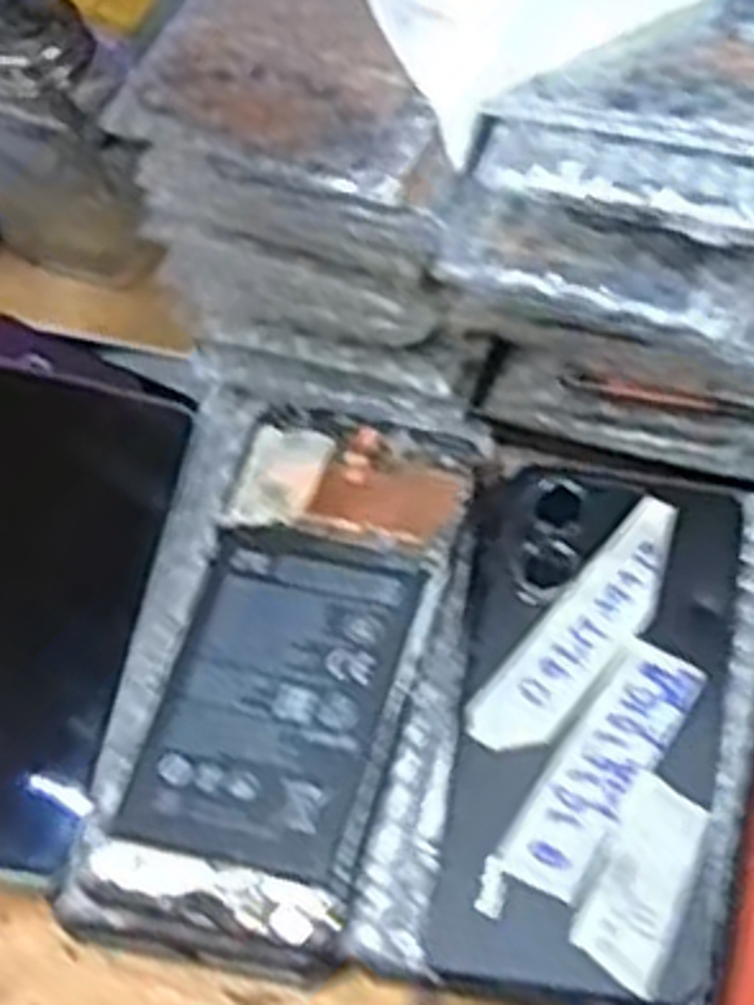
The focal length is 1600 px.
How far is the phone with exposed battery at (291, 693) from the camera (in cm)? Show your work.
Opposite edges: (356, 415), (190, 960)
True size ~ 16.6 cm
Size in the image = sqrt((356 - 190)**2 + (960 - 415)**2) = 570 px
Distance from the camera = focal length * true size / size in the image = 1600 * 16.6 / 570 = 46.6 cm
